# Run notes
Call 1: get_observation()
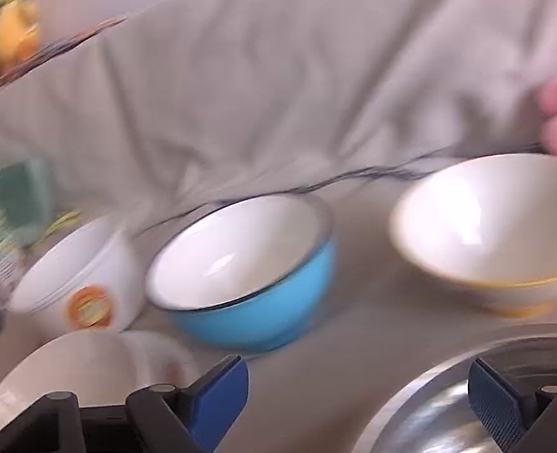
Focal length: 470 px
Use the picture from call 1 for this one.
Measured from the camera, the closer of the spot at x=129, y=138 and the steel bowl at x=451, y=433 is the steel bowl at x=451, y=433.
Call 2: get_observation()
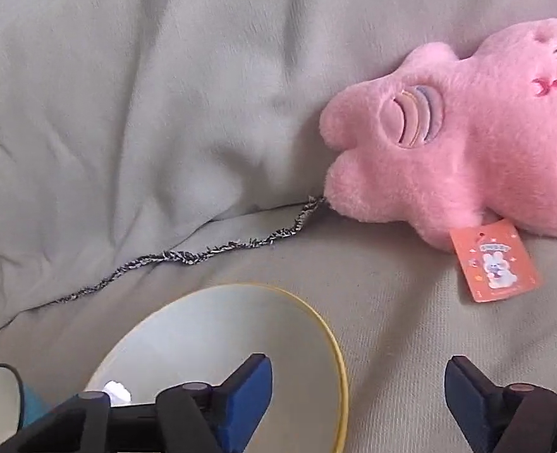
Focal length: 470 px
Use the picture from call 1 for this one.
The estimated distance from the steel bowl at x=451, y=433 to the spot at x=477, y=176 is 199 millimeters.
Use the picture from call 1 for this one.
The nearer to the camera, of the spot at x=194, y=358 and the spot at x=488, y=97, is the spot at x=194, y=358.
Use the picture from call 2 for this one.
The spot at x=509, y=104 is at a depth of 226 millimeters.
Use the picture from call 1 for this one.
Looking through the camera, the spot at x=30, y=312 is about 369 millimeters away.
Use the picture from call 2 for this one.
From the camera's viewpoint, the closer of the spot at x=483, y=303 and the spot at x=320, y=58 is the spot at x=483, y=303.
